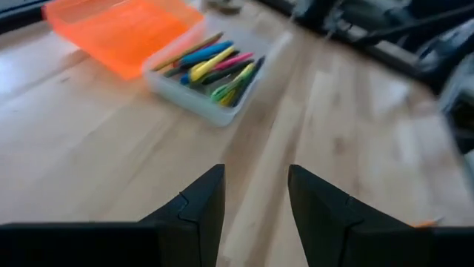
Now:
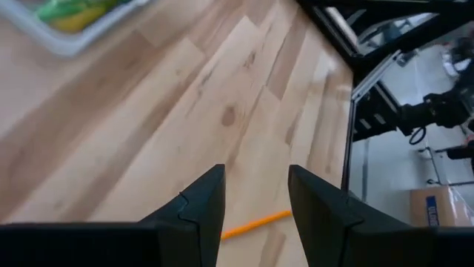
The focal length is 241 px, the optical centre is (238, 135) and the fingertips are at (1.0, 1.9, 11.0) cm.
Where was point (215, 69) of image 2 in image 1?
[314, 112]
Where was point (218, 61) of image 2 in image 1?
[314, 106]
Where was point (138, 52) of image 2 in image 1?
[262, 111]
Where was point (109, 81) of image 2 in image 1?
[252, 134]
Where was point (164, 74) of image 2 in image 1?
[282, 123]
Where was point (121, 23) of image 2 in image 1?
[249, 94]
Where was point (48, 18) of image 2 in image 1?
[213, 103]
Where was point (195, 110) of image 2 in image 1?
[314, 145]
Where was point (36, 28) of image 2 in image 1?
[209, 109]
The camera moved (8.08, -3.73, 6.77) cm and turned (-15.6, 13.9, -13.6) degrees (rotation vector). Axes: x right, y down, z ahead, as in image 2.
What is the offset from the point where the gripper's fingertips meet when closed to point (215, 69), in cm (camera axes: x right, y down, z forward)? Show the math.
Same point in image 1: (314, 112)
Lens distortion: small
With the camera's turn undone = (314, 112) rotated by (15.6, -13.9, 13.6) degrees = (267, 58)
Shift in x = 267 - 215 = 52 px
Pixels from centre = 267 - 238 = 29 px
Depth = (focal length × move right - pixels from centre × move ahead) / shift = (241 × 8.08 - 29 × 6.77) / 52 = (1947.28 - 196.33) / 52 = 1750.95 / 52 = 33.7 cm
Right of the camera = (x - centre x) × depth / focal length = (215 - 238) × 33.7 / 241 = -3.2 cm
Down from the camera = (y - centre y) × depth / focal length = (69 - 135) × 33.7 / 241 = -9.2 cm
Offset = (right, down, depth) - fingertips = (-3.2, -9.2, 33.7) - (1.0, 1.9, 11.0) = (-4.2, -11.1, 22.7) cm
Between the fingers? no
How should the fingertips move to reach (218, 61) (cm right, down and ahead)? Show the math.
Same point in image 1: (314, 106)
Lens distortion: small
With the camera's turn undone = (314, 106) rotated by (15.6, -13.9, 13.6) degrees = (269, 52)
Shift in x = 269 - 218 = 51 px
Pixels from centre = 269 - 238 = 31 px
Depth = (focal length × move right - pixels from centre × move ahead) / shift = (241 × 8.08 - 31 × 6.77) / 51 = (1947.28 - 209.87) / 51 = 1737.41 / 51 = 34.1 cm
Right of the camera = (x - centre x) × depth / focal length = (218 - 238) × 34.1 / 241 = -2.8 cm
Down from the camera = (y - centre y) × depth / focal length = (61 - 135) × 34.1 / 241 = -10.5 cm
Offset = (right, down, depth) - fingertips = (-2.8, -10.5, 34.1) - (1.0, 1.9, 11.0) = (-3.8, -12.4, 23.1) cm
Between the fingers? no
